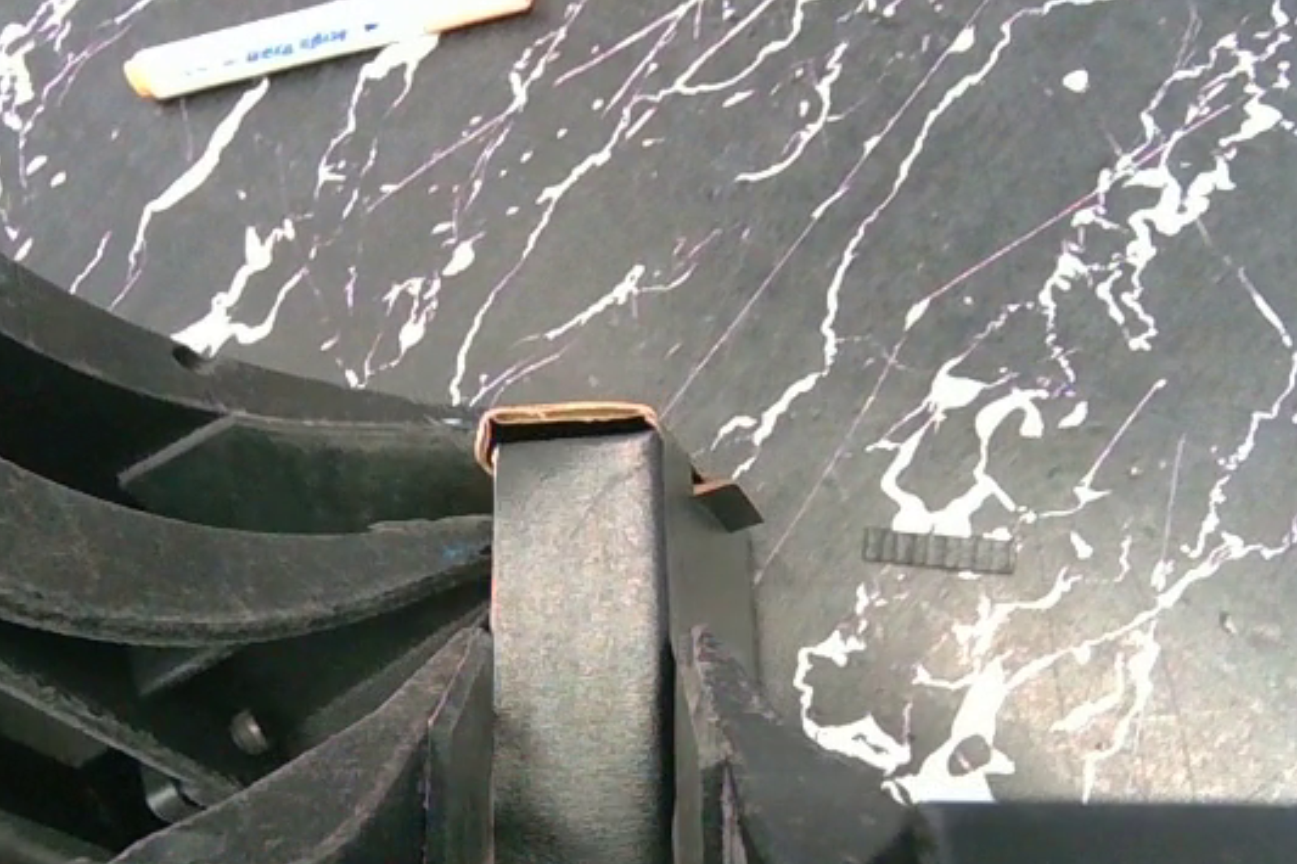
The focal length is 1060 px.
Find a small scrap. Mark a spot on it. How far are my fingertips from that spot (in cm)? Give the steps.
Where the fingertips would meet: pixel (583, 656), depth ≈ 14.9 cm
Small scrap: pixel (969, 556), depth ≈ 21.1 cm
Ahead = object depth - fingertip depth = 21.1 - 14.9 = 6.2 cm
Right of the fingertips ≈ 7.4 cm
Down from the fingertips ≈ -1.3 cm
Total distance = √(ahead² + right² + down²) = √(6.2² + 7.4² + (-1.3)²) = 9.7 cm
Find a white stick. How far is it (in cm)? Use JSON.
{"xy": [441, 3], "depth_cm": 27.4}
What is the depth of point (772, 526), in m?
0.23
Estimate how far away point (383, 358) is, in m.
0.26
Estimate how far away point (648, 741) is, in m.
0.14
